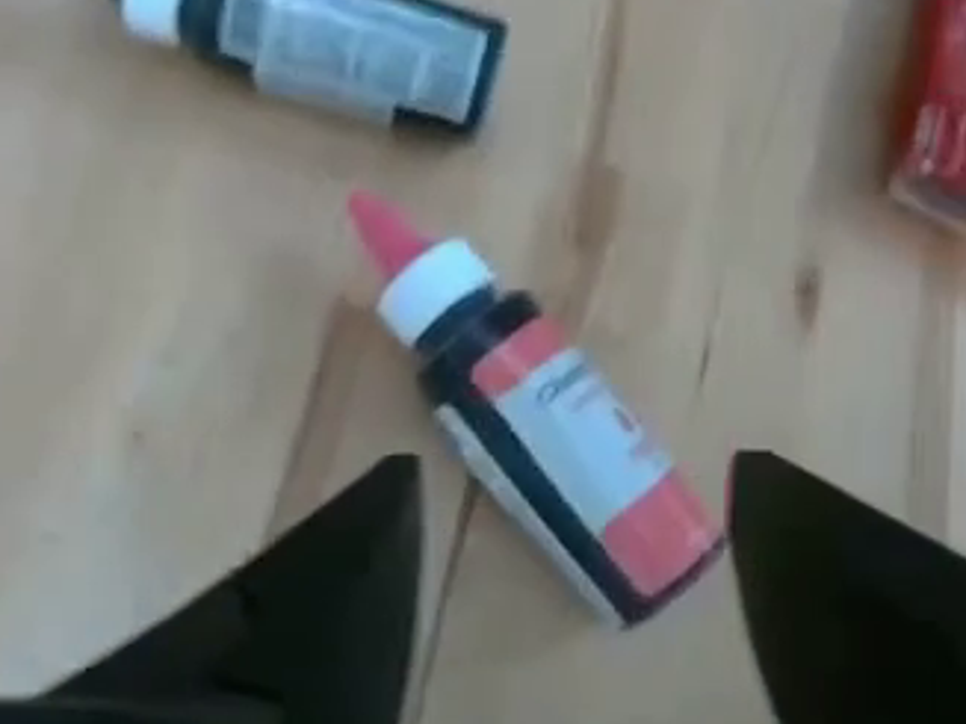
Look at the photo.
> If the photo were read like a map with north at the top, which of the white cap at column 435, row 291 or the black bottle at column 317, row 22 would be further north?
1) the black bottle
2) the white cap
1) the black bottle
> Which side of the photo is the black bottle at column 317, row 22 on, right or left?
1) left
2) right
1) left
